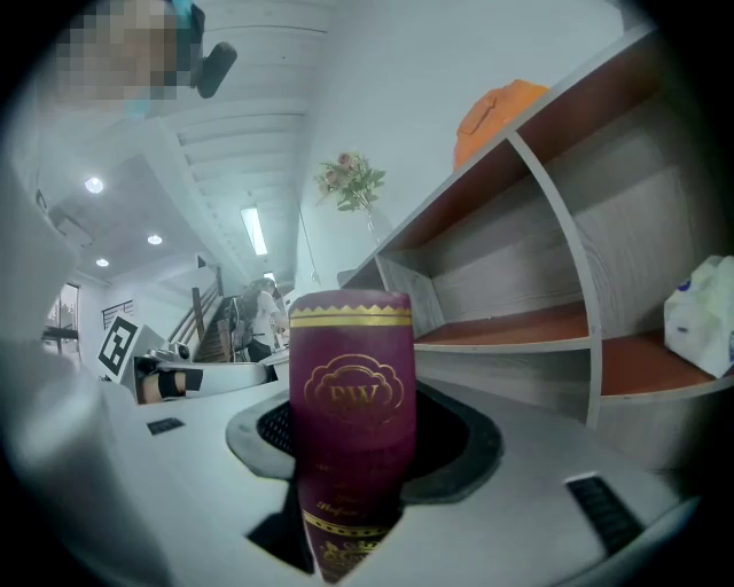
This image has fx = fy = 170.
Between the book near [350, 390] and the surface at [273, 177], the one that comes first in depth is the book near [350, 390].
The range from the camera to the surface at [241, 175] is 5 ft.
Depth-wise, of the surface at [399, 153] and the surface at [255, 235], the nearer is the surface at [399, 153].
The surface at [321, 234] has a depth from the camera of 4 ft.
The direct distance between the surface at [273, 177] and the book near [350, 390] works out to 8 ft.
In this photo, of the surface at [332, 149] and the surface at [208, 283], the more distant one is the surface at [208, 283].
